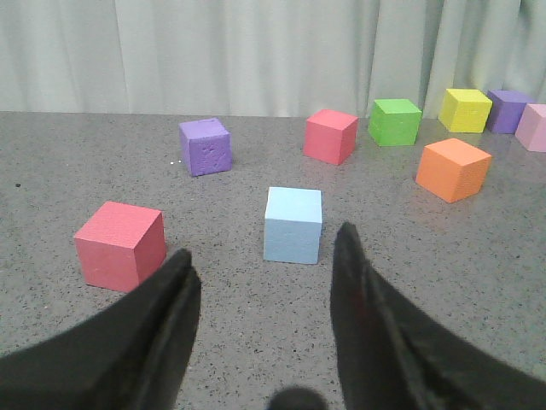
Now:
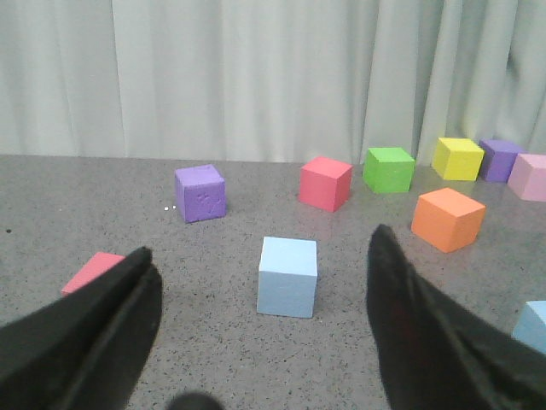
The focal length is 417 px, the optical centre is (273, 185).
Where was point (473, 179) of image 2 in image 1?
[480, 131]
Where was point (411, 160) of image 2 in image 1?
[418, 111]
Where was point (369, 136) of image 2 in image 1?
[376, 87]
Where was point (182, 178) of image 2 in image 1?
[186, 131]
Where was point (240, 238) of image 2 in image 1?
[245, 191]
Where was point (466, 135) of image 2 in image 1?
[474, 86]
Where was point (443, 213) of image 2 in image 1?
[448, 163]
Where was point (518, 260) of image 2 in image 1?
[522, 208]
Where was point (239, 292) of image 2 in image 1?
[245, 241]
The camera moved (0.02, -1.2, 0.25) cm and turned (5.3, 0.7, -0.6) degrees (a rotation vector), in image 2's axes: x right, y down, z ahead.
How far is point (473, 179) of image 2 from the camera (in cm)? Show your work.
In image 1: (480, 131)
Lens distortion: small
With the camera's turn undone = (480, 131) rotated by (-5.3, -0.7, 0.6) degrees = (473, 172)
Parallax in y = 172 - 179 = -7 px, too small to triangulate
Estimated depth: about 76.1 cm
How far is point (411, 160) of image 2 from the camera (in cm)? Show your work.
In image 1: (418, 111)
Lens distortion: small
With the camera's turn undone = (418, 111) rotated by (-5.3, -0.7, 0.6) degrees = (411, 152)
Parallax in y = 152 - 160 = -8 px, too small to triangulate
Estimated depth: about 68.3 cm
